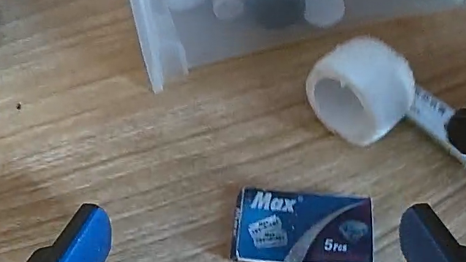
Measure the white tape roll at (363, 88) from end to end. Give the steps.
True span ~ 3.6 cm
Edge pixels: (327, 54), (396, 123)
Apparent span = sqrt((396 - 327)**2 + (123 - 54)**2) = 98 px
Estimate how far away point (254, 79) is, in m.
0.171
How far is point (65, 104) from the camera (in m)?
0.158
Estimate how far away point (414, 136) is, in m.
0.156
